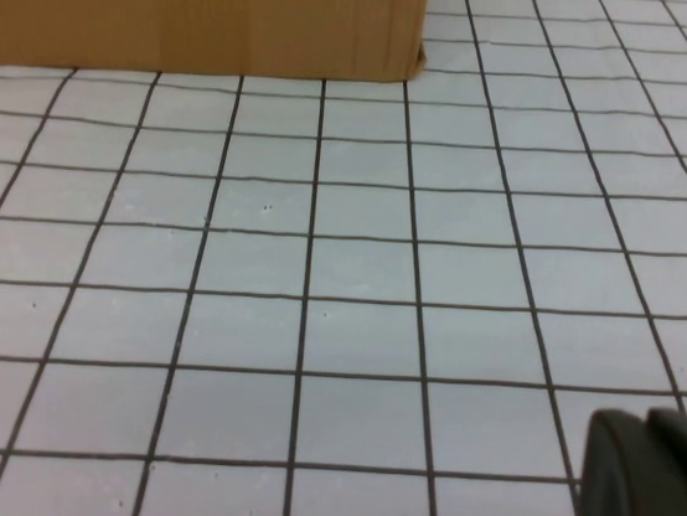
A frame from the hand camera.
Input: Range to the spot at x=611, y=302, in cm?
Output: 32.7 centimeters
Input: Tell me the distance from the camera to the spot at x=42, y=226. Answer in cm.
Output: 34.2 centimeters
Input: Which one is less deep in the scene, the spot at x=469, y=27 or the spot at x=205, y=506?
Output: the spot at x=205, y=506
Input: I want to know how far the spot at x=205, y=506 is from the spot at x=4, y=124. Answer in cm.
Output: 24.6 centimeters
Input: How far does the camera sit from the spot at x=35, y=96, in cm?
Output: 41.5 centimeters
